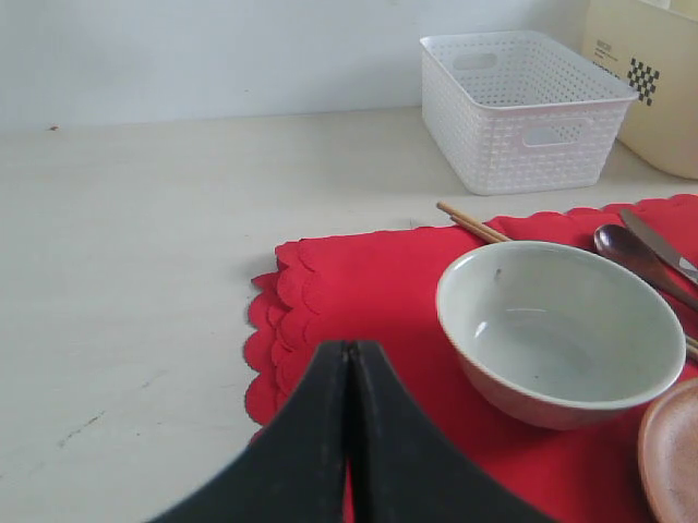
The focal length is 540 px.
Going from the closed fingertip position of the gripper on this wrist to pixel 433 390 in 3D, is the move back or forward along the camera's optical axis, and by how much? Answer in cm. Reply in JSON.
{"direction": "forward", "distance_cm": 19.9}

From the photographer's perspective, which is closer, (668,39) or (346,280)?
(346,280)

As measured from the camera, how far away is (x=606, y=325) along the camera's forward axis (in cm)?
32.8

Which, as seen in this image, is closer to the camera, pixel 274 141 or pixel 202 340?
pixel 202 340

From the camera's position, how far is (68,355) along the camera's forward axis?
35.2 cm

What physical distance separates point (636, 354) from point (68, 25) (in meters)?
0.608

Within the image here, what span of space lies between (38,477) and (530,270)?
307 mm

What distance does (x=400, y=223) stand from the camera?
1.535 ft

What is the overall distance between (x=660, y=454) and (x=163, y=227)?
39.3cm

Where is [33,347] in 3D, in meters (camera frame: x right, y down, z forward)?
(-0.208, 0.073, 0.359)

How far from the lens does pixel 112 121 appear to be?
643mm

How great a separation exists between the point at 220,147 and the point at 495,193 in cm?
29.9

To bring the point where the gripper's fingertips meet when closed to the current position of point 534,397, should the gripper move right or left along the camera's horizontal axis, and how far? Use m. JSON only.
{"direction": "right", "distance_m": 0.086}

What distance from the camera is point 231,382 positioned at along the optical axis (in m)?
0.331

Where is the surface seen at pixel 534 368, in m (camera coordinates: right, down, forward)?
(0.116, 0.081, 0.333)

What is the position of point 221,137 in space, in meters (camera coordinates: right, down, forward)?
(-0.143, -0.114, 0.614)

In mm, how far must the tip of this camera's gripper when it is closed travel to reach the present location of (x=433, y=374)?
220

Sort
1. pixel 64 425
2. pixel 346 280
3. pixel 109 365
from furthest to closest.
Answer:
1. pixel 346 280
2. pixel 109 365
3. pixel 64 425

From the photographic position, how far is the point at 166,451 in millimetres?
295

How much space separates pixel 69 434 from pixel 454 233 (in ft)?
0.986

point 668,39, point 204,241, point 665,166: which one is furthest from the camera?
point 665,166

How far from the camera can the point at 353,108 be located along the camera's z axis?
26.33 inches

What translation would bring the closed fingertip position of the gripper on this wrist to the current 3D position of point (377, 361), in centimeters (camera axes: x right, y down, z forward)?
(0.4, -0.8, -1.6)

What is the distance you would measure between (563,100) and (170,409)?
489 mm

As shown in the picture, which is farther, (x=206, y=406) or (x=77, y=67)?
(x=77, y=67)

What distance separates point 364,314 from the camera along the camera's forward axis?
0.367 m

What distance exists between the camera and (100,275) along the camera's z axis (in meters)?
0.418
